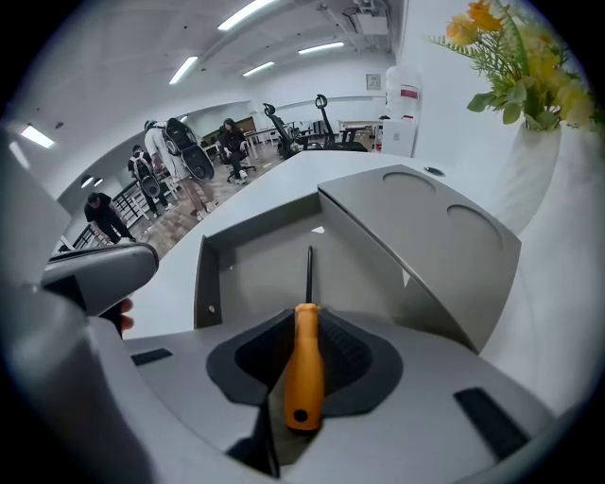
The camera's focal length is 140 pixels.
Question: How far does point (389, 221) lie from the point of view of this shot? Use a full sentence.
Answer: As far as I can tell, point (389, 221) is 5.0 inches from the camera.

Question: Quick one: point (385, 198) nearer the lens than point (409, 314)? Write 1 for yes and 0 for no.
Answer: 0

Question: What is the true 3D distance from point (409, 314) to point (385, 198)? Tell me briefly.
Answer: Straight-line distance, point (409, 314) to point (385, 198): 4.9 inches.

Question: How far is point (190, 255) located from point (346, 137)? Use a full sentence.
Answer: The 3D distance between point (190, 255) and point (346, 137) comes to 95.6 inches.

